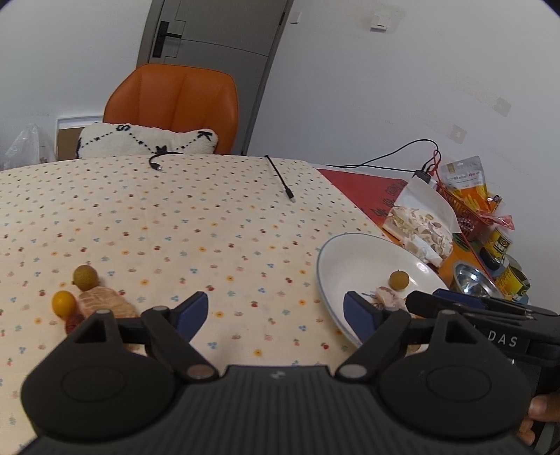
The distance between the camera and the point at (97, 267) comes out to 8.6 in.
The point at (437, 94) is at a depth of 27.8 in.
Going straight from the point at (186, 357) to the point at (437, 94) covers 40.6 in.
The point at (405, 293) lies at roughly 12.3 in from the camera.
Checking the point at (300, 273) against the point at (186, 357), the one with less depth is the point at (186, 357).
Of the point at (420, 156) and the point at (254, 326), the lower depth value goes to the point at (254, 326).
